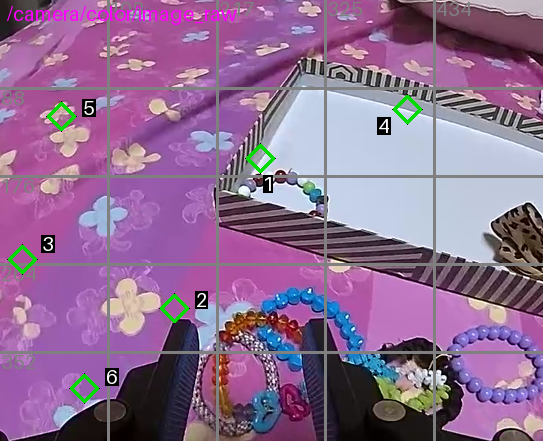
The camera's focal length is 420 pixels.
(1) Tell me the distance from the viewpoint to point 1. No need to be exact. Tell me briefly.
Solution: Its depth is about 14 in.
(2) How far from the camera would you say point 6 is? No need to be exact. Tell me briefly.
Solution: Somewhere near 9 in.
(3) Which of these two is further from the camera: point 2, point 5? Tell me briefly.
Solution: The more distant is point 5.
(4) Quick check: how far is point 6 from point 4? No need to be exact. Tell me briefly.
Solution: 16 in
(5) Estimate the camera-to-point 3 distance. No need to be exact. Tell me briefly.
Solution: I'd say 11 in.
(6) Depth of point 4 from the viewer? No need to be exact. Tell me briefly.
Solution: About 17 in.
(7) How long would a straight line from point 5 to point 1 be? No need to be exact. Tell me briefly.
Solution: I get 9 in.
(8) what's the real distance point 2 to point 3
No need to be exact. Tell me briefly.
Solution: Around 5 in.
